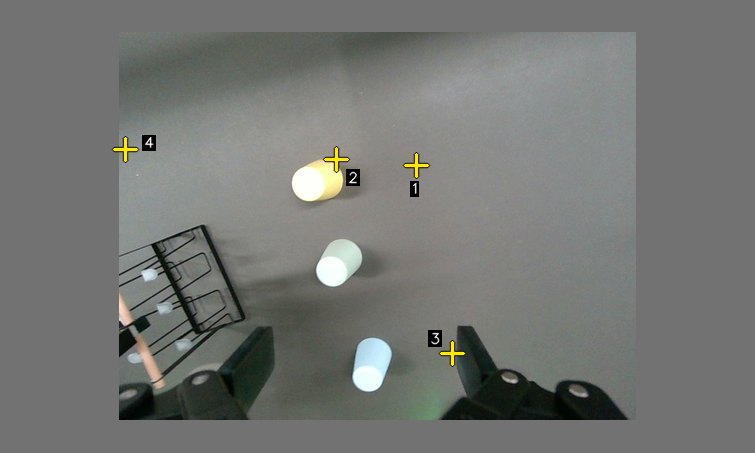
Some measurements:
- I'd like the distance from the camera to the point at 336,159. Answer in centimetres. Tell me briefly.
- Along the camera's viewing axis, the point at 336,159 is 58.5 cm out.
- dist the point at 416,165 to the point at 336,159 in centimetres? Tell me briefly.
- As the crow flies, the point at 416,165 to the point at 336,159 is 14.8 cm.
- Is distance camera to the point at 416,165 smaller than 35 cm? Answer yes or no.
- no
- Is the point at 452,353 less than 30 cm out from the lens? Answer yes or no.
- no
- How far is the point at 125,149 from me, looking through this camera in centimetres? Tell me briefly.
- The camera is separated from the point at 125,149 by 63.6 cm.
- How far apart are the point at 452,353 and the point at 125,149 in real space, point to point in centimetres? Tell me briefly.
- Measured point to point, the point at 452,353 and the point at 125,149 are 79.8 cm apart.
